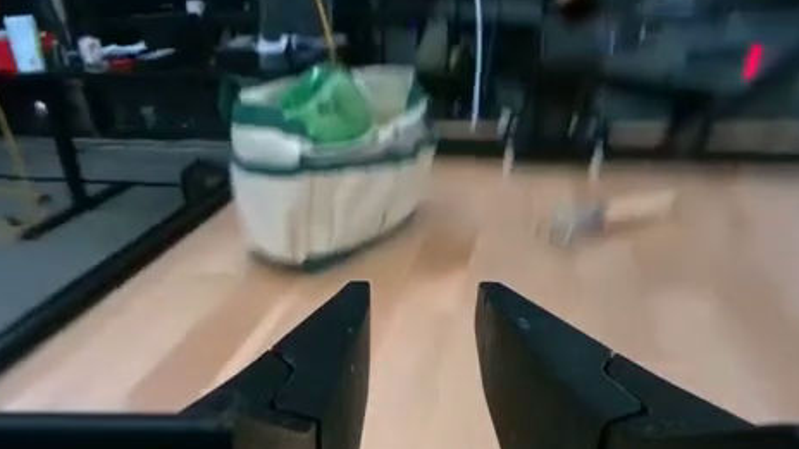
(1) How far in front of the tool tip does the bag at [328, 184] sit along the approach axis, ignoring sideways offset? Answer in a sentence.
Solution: The forward distance from the fingertips along the gripper's pointing direction to the bag at [328, 184] is 342 mm.
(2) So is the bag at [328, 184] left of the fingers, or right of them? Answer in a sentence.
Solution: To reach the bag at [328, 184], the hand has to go left.
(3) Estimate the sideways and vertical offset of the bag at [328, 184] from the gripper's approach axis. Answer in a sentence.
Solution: To line the gripper up with the bag at [328, 184] in its own frame, it should move 46 mm to the left and 83 mm down.
